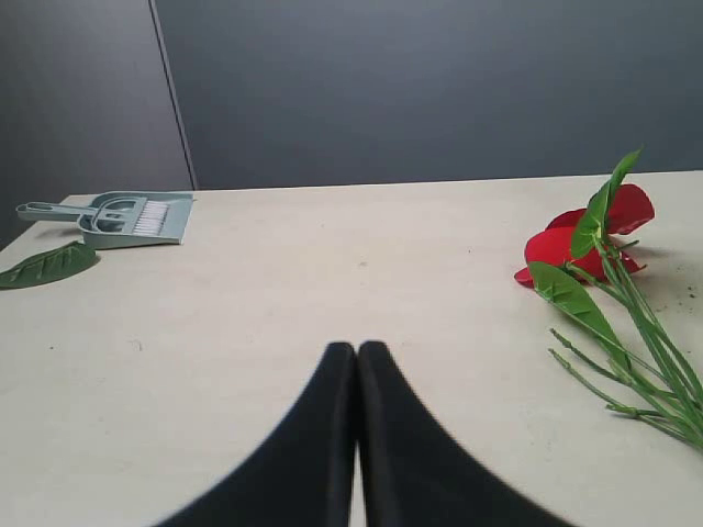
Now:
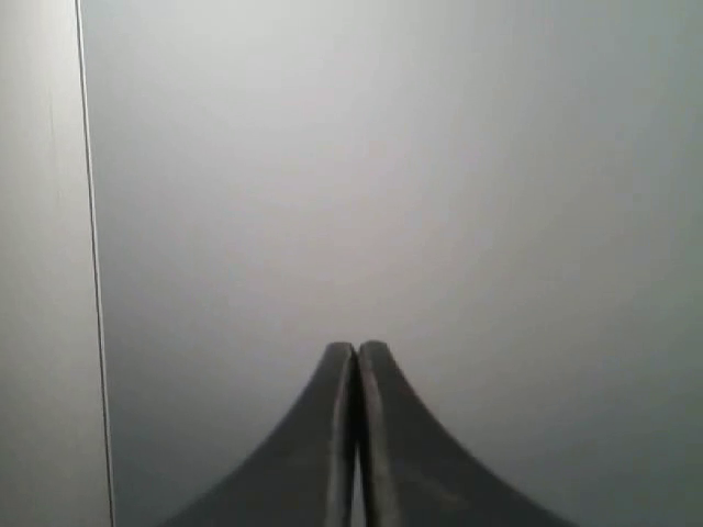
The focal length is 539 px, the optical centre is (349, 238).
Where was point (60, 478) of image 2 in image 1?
[129, 112]
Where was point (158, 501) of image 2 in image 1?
[226, 138]
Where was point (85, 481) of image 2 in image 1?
[153, 117]
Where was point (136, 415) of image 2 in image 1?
[190, 45]
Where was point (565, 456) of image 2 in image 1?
[651, 74]
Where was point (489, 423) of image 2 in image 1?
[568, 40]
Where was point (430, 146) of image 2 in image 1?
out of view
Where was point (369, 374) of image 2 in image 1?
on the gripper
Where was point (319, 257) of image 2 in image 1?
out of view
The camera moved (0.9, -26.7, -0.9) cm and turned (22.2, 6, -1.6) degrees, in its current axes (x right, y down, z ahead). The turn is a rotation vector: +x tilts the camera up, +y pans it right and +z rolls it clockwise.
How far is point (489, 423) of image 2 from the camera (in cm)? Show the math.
In image 1: (568, 40)
Lens distortion: small
Without the rotation = (568, 40) rotated by (-22.2, -6, 1.6) degrees = (496, 265)
Parallax in y = 265 − 423 = -158 px
Pixels from centre = 265 − 238 = 27 px
Depth = (focal length × move down − pixels from centre × move ahead) / parallax = (539 × (-26.7) − 27 × (-0.9)) / (-158) = (-14391.3 − (-24.3)) / (-158) = -14367 / (-158) = 90.9 cm
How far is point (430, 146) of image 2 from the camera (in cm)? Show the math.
In image 1: out of view, so can't triangulate
Depth by eye ≈ 84.5 cm
